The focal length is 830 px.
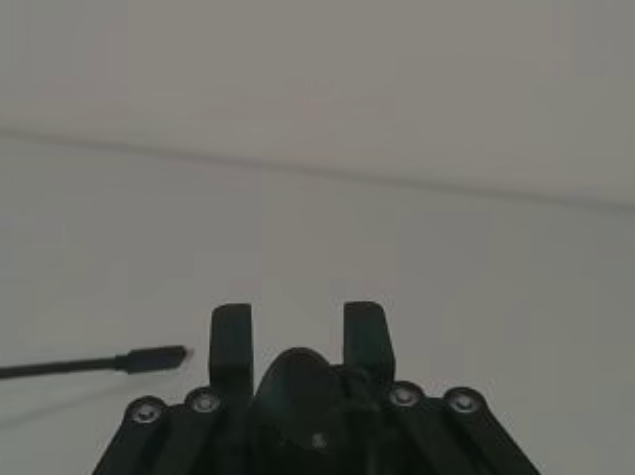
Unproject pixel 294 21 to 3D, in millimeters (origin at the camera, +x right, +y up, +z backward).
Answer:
(-17, 153, -574)

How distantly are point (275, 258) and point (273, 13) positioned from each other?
0.604 feet

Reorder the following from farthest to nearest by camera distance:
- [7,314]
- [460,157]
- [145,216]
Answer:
[460,157]
[145,216]
[7,314]

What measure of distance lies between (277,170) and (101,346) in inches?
8.28

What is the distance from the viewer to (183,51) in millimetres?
600

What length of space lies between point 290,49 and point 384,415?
1.552ft

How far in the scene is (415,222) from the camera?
548mm

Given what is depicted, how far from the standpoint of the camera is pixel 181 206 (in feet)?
1.79

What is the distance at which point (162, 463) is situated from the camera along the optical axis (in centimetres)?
13.2

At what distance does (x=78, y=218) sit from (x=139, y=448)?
412 mm

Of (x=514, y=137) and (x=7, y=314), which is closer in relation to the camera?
(x=7, y=314)

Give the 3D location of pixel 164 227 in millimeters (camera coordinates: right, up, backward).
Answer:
(-98, 7, -524)

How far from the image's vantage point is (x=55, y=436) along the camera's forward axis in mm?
383

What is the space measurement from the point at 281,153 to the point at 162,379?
0.26m

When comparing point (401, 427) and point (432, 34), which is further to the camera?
point (432, 34)

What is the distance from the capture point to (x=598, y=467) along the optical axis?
391mm

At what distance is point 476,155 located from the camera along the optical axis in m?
0.61

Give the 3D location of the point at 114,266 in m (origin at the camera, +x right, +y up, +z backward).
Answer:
(-0.122, -0.017, -0.488)

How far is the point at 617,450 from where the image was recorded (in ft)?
1.31

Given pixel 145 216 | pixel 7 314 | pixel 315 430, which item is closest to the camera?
pixel 315 430

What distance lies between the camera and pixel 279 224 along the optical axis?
53.6cm

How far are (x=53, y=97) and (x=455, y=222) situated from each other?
1.084 ft
